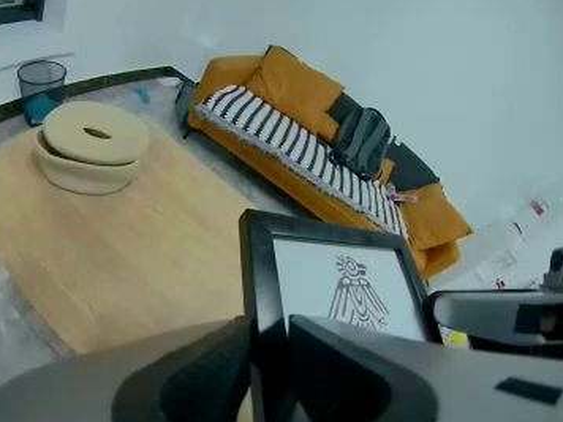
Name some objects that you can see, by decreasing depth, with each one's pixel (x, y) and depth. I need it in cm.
- black backpack: [362, 139]; 134.0 cm
- orange sofa: [301, 92]; 132.8 cm
- orange cushion: [298, 90]; 132.7 cm
- orange cushion: [432, 222]; 120.4 cm
- striped blanket: [234, 109]; 113.2 cm
- beige round container: [92, 133]; 41.7 cm
- beige round container: [81, 177]; 38.1 cm

